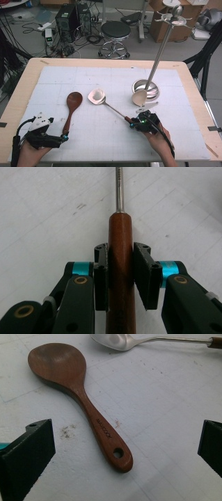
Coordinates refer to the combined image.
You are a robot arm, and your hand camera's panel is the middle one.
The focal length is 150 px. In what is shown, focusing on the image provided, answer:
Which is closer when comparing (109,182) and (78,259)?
(78,259)

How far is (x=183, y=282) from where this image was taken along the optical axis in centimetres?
6.5

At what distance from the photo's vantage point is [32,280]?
12.3cm

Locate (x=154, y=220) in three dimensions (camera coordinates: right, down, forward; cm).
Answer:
(3.9, -2.7, 13.5)

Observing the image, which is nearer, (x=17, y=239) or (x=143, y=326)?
(x=143, y=326)

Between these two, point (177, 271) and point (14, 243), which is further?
point (14, 243)

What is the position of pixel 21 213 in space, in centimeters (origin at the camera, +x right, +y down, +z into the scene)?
(-9.0, -3.7, 14.7)

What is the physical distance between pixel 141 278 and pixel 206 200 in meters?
0.11

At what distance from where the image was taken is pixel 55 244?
13.3cm

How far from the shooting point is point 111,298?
0.08 metres

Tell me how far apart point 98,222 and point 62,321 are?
0.343 ft

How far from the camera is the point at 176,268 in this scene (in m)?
0.07

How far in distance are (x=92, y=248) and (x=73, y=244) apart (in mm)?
17

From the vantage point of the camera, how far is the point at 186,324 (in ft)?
0.16

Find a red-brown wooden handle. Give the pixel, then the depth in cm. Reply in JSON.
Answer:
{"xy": [119, 271], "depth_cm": 8.4}

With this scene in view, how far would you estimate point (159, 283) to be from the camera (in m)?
0.07

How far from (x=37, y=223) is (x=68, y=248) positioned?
0.04m

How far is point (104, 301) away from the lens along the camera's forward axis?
7.2cm
